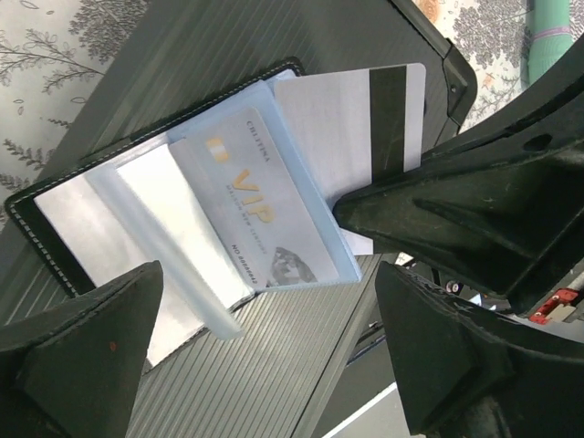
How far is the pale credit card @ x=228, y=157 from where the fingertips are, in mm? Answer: 54 mm
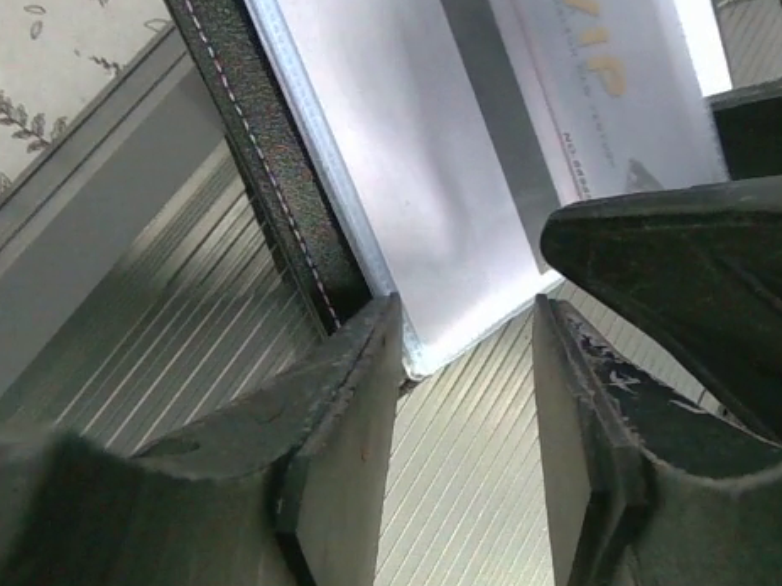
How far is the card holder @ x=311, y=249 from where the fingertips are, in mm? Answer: 35 mm
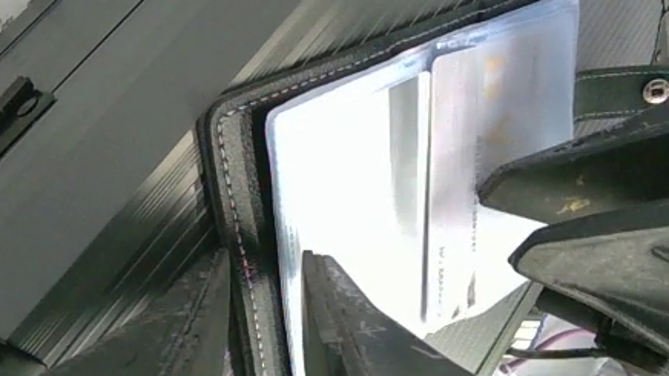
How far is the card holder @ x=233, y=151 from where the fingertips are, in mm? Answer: 29 mm
